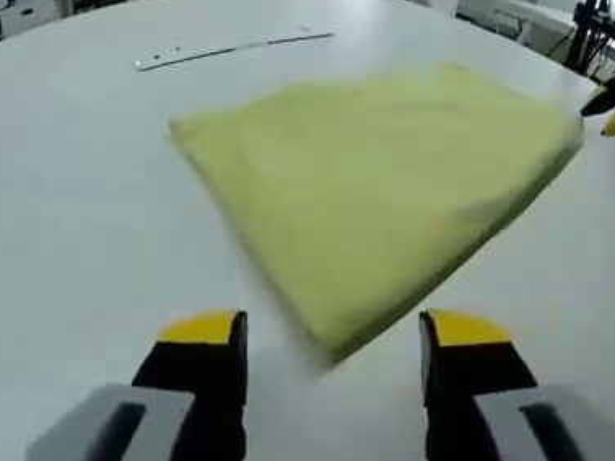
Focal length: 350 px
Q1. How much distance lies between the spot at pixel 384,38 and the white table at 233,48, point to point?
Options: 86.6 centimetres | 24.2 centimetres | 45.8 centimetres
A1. 24.2 centimetres

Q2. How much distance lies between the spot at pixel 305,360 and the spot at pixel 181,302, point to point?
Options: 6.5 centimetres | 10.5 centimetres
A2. 6.5 centimetres

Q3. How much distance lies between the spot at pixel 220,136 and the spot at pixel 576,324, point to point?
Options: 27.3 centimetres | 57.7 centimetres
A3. 27.3 centimetres

